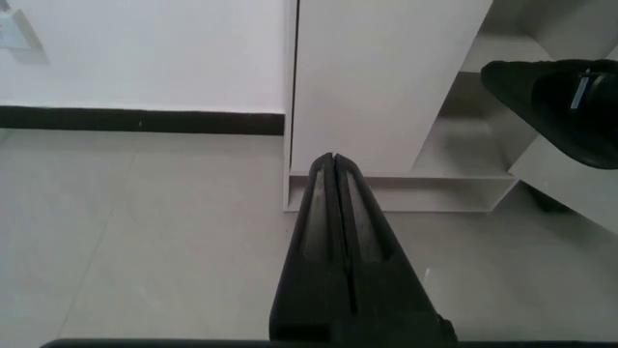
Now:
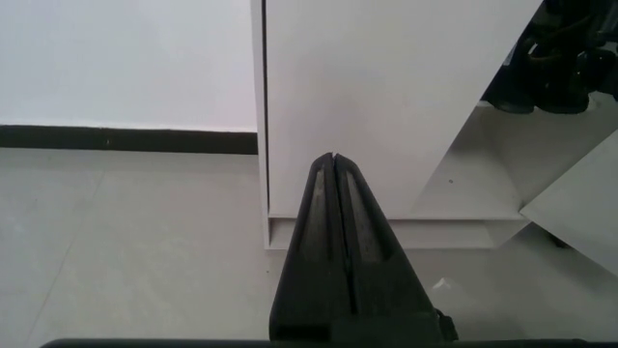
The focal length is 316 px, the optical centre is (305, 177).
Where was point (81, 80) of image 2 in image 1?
[122, 67]
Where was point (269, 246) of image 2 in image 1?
[288, 207]
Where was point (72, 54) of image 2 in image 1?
[117, 43]
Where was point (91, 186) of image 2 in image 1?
[127, 161]
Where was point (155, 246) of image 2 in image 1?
[188, 210]
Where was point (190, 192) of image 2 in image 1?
[215, 166]
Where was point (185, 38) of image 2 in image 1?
[215, 27]
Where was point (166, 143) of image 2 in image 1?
[192, 124]
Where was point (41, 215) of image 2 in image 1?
[86, 185]
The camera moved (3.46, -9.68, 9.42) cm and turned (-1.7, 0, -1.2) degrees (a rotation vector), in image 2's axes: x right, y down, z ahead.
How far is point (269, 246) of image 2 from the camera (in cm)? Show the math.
In image 1: (288, 207)
Lens distortion: small
Corrected for the turn = (288, 207) rotated by (1.7, 0, 1.2) degrees = (288, 197)
Disparity in y = 197 - 246 = -49 px
Pixels from centre = 197 - 177 = 20 px
Depth = (focal length × move down - pixels from centre × move ahead) / disparity = (316 × (-9.68) - 20 × 9.42) / (-49) = (-3058.88 - 188.4) / (-49) = -3247.28 / (-49) = 66.3 cm
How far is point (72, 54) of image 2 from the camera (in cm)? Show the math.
In image 1: (117, 43)
Lens distortion: small
Corrected for the turn = (117, 43) rotated by (1.7, 0, 1.2) degrees = (117, 28)
Disparity in x = 117 - 72 = 45 px
Pixels from centre = 117 - 305 = -188 px
Depth = (focal length × move right - pixels from centre × move ahead) / disparity = (316 × 3.46 - (-188) × 9.42) / 45 = (1093.36 - (-1770.96)) / 45 = 2864.32 / 45 = 63.7 cm
